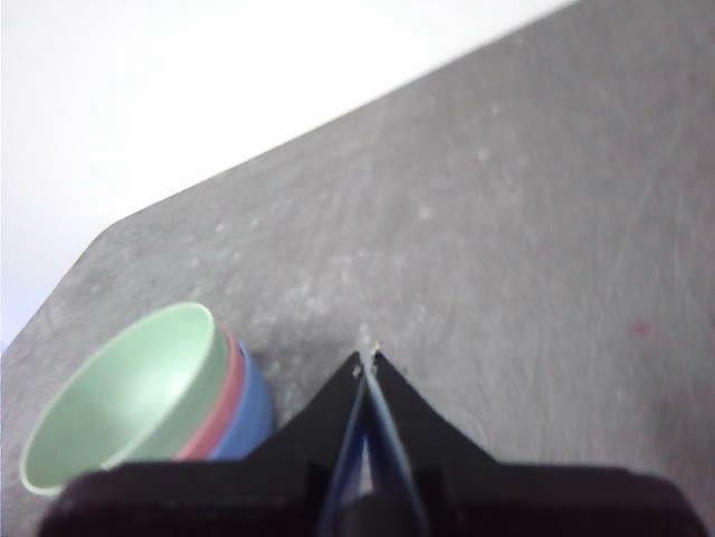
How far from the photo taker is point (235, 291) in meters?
0.595

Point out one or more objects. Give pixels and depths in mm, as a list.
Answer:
- red bowl [220, 406]: 318 mm
- green bowl [124, 394]: 411 mm

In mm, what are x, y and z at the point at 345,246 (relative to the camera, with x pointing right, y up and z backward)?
(-22, 22, -539)

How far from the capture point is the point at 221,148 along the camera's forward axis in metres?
0.905

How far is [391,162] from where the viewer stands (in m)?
0.616

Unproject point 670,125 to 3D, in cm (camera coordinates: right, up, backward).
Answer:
(24.7, 11.4, -41.1)

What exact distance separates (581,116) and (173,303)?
1.712ft

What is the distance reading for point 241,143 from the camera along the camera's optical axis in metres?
0.892

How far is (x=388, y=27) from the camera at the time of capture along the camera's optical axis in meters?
0.727

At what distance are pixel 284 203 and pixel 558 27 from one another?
1.372ft

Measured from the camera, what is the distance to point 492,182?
0.483 metres

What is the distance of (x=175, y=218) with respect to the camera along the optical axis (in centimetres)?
88.1

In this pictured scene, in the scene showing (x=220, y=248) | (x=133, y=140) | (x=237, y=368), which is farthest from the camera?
(x=133, y=140)

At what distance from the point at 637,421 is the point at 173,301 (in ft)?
1.825

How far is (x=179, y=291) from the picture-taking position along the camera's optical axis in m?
0.673

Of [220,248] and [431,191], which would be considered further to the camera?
[220,248]

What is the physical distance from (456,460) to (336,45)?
76.5cm

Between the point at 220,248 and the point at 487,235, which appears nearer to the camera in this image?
the point at 487,235
